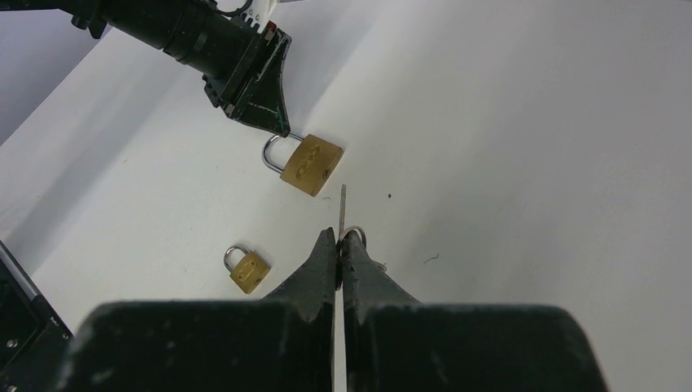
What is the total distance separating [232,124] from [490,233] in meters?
0.363

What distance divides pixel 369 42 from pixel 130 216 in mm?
407

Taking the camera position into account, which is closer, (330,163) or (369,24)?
(330,163)

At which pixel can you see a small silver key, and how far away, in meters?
(343, 202), 0.395 meters

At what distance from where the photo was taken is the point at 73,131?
1.921ft

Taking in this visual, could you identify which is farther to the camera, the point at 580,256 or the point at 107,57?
the point at 107,57

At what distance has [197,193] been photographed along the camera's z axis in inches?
18.27

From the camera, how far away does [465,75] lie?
1.398 feet

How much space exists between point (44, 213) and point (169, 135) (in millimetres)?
226

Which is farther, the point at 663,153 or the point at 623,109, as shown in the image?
the point at 623,109

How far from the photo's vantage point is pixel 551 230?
1.097 feet

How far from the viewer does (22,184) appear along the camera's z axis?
566 millimetres

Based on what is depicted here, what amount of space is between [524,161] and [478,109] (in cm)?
8.1

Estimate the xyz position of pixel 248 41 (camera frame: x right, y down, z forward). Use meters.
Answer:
(-0.090, -0.147, 0.330)

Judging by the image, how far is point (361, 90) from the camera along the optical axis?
18.05 inches

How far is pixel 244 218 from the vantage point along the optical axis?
0.430 m

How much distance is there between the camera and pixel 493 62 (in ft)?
1.390

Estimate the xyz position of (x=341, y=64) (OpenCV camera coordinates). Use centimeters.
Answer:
(-0.4, -18.3, 48.5)
